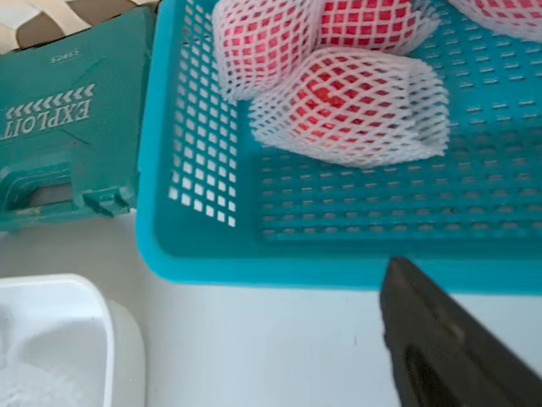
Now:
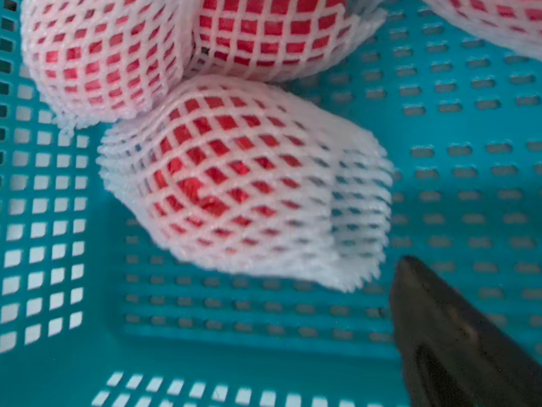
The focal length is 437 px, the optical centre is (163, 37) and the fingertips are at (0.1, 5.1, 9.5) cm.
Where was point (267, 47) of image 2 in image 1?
[364, 29]
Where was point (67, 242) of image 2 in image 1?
[226, 172]
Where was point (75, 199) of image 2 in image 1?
[230, 147]
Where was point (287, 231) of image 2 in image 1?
[384, 123]
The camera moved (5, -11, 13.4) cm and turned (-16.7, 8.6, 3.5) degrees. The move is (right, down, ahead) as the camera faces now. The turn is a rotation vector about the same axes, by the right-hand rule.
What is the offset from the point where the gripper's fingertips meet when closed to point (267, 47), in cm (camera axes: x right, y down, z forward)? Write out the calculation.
Same point in image 1: (364, 29)
Lens distortion: small
Corrected for the turn = (364, 29) rotated by (16.7, -8.6, -3.5) degrees = (292, -109)
Parallax in y = -109 - 47 = -156 px
Pixels from centre = -109 - 37 = -146 px
Depth = (focal length * move down - pixels from centre * move ahead) / parallax = (437 * (-11) - (-146) * 13.4) / (-156) = (-4807 - (-1956.4)) / (-156) = -2850.6 / (-156) = 18.3 cm
Right of the camera = (x - centre x) * depth / focal length = (267 - 163) * 18.3 / 437 = 4.4 cm
Down from the camera = (y - centre y) * depth / focal length = (47 - 37) * 18.3 / 437 = 0.4 cm
Offset = (right, down, depth) - fingertips = (4.4, 0.4, 18.3) - (0.1, 5.1, 9.5) = (4.3, -4.7, 8.8) cm
Would closing now pinch that exact spot? no
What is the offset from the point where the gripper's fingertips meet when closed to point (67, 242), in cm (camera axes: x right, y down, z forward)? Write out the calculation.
Same point in image 1: (226, 172)
Lens distortion: small
Corrected for the turn = (226, 172) rotated by (16.7, -8.6, -3.5) degrees = (162, 38)
Parallax in y = 38 - 242 = -204 px
Pixels from centre = 38 - 37 = 1 px
Depth = (focal length * move down - pixels from centre * move ahead) / parallax = (437 * (-11) - 1 * 13.4) / (-204) = (-4807 - 13.4) / (-204) = -4820.4 / (-204) = 23.6 cm
Right of the camera: about -5.2 cm
Down from the camera: about 10.4 cm
Offset = (right, down, depth) - fingertips = (-5.2, 10.4, 23.6) - (0.1, 5.1, 9.5) = (-5.3, 5.3, 14.1) cm
Would closing now pinch that exact spot? no
